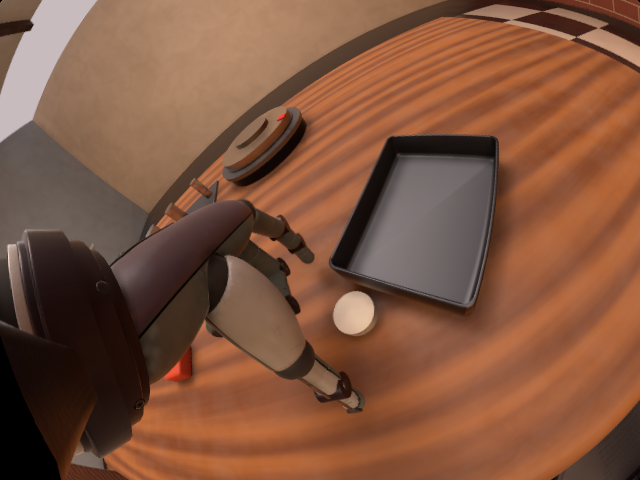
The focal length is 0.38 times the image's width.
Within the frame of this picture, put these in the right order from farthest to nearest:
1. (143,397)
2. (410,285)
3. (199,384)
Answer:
(199,384) > (410,285) > (143,397)

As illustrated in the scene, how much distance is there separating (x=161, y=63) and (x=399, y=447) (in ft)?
17.878

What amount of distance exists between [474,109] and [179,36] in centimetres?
517.0

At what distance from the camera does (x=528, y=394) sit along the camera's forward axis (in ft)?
0.295

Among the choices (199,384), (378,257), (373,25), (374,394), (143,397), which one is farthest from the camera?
(373,25)

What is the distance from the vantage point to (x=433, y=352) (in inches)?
5.69

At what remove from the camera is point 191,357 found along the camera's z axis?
27.7 cm

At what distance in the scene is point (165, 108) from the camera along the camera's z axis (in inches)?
143.20

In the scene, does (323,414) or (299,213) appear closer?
(323,414)

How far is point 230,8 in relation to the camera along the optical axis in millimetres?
2664

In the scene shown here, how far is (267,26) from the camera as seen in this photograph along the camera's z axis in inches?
123.31

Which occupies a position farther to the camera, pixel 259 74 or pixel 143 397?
pixel 259 74

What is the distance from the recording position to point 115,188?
14.161 ft

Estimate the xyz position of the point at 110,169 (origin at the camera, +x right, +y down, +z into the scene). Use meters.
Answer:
(-4.930, -1.659, 3.959)

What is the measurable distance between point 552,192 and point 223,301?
0.252m

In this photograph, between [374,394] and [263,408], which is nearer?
[374,394]

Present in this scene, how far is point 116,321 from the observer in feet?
0.123

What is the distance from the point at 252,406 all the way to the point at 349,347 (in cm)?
12.3

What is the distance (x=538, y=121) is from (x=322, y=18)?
513.1 centimetres

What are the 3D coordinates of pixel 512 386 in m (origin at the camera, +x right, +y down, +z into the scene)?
(0.126, 0.096, 0.100)

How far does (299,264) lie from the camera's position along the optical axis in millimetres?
258

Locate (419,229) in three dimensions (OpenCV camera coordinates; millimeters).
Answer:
(87, -9, 197)

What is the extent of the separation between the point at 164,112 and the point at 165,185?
5.882 ft
